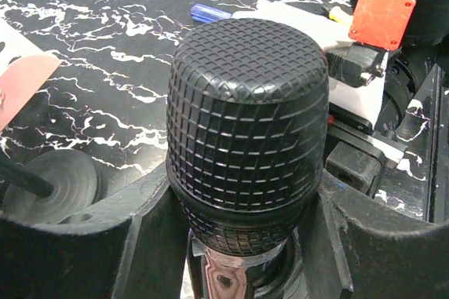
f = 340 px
Measured end to end, the black microphone at (249, 95) is approximately 7.2 cm.
A grasp on the black microphone at (249, 95) requires a jaw opening of about 4.2 cm.
From the lens, the black microphone at (249, 95) is about 7.4 cm away.
